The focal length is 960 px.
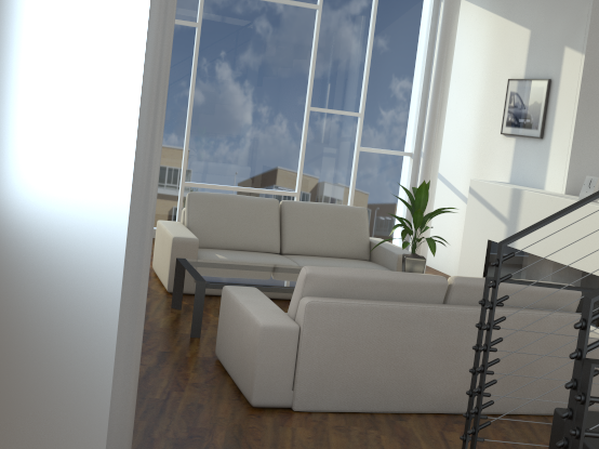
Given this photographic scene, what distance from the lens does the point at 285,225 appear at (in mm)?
6464

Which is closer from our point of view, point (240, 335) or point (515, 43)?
point (240, 335)

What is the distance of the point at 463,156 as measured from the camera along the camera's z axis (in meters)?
7.74

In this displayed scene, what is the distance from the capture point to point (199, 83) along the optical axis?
7968mm

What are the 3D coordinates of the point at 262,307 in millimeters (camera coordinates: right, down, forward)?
(-152, 342, 3957)

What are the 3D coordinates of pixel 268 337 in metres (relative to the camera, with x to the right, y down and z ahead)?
(-0.12, 0.43, 3.69)

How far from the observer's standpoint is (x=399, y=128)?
8535mm

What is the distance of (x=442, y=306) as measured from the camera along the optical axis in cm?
388

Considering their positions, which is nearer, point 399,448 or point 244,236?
point 399,448

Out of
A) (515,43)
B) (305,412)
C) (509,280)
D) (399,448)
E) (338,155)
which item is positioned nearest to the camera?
(509,280)

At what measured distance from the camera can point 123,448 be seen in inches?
115

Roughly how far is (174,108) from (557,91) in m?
3.15

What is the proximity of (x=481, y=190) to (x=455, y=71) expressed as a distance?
1.62 m

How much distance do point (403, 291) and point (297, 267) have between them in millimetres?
1665

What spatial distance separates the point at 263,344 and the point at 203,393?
37 cm

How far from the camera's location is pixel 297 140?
8280mm

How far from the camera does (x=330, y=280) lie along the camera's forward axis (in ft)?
12.4

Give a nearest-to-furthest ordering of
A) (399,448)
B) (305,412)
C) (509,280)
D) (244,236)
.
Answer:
(509,280) < (399,448) < (305,412) < (244,236)

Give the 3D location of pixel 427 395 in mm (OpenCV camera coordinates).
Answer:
(525, 699, 3901)

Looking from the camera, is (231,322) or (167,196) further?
(167,196)

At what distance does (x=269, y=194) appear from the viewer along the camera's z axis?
8.28 m

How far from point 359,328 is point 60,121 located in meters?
3.03

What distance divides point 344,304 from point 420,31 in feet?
17.1
